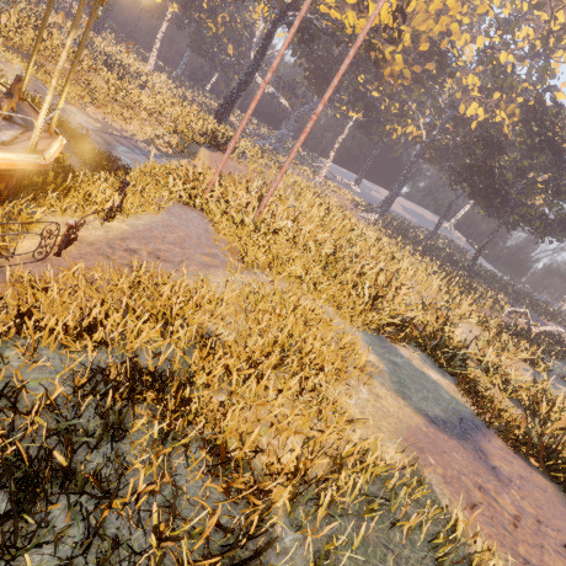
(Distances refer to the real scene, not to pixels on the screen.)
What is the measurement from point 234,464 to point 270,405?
116 cm

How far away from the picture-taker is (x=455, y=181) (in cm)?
4318

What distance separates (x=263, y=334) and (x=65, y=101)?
20.8 m

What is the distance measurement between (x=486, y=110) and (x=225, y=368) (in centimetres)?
5510

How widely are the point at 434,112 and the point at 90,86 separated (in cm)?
4516

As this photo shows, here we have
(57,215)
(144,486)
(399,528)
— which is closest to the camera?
(144,486)

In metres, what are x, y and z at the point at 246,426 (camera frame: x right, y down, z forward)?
(-0.38, 1.56, 4.20)

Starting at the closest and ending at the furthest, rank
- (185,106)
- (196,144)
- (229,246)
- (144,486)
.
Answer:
(144,486), (229,246), (196,144), (185,106)

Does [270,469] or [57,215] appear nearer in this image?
[270,469]

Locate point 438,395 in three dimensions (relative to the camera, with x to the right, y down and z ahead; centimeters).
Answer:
(362, 263, 888)

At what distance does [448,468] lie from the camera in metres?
6.16

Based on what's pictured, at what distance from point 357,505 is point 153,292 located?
4.27 metres

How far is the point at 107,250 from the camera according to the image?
794cm

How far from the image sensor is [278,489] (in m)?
3.73

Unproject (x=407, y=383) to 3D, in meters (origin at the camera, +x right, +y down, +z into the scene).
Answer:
(2.76, 2.22, 8.46)

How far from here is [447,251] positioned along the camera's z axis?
52.1 metres

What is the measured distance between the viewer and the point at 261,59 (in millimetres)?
35097

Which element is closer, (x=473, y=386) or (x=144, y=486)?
(x=144, y=486)

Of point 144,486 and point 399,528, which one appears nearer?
point 144,486

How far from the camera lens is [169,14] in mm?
57520

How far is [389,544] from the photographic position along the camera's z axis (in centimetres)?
403

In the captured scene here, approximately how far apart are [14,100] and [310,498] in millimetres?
8950

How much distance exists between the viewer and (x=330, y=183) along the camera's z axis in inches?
2583
